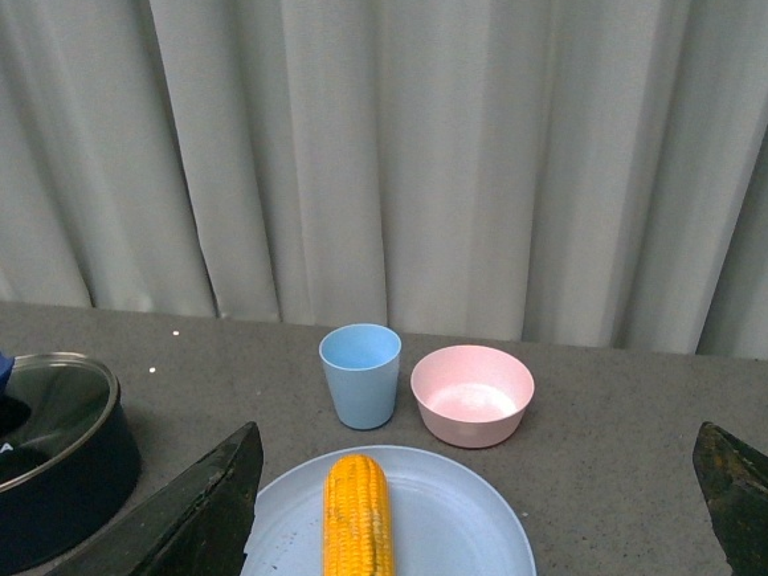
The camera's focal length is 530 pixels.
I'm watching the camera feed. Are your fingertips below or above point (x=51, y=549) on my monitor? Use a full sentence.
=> In the frame, the fingertips are above point (x=51, y=549).
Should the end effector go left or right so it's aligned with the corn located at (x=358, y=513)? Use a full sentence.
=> To bring the tool in line with the corn located at (x=358, y=513), nudge it left.
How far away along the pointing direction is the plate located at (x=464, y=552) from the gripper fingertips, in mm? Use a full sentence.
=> The remaining forward travel before the fingers are even with the plate located at (x=464, y=552) is 177 millimetres.
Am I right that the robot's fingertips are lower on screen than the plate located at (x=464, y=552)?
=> No.
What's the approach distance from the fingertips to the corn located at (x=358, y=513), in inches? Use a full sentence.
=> For the fingertips to be even with the corn located at (x=358, y=513), the arm must advance 7 inches.
